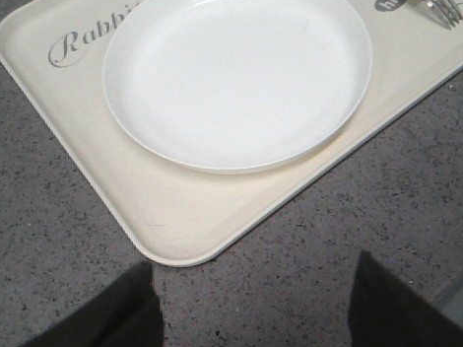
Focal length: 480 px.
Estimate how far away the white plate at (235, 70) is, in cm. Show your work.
Actual span ≈ 18.1 cm
Edge pixels: (103, 71), (370, 71)
Span in pixels = 370 − 103 = 267 px
Distance = focal length × actual span / span in pixels = 480 × 18.1 / 267 = 32.5 cm
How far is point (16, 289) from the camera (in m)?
0.280
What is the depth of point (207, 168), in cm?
29.6
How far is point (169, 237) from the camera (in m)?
0.288
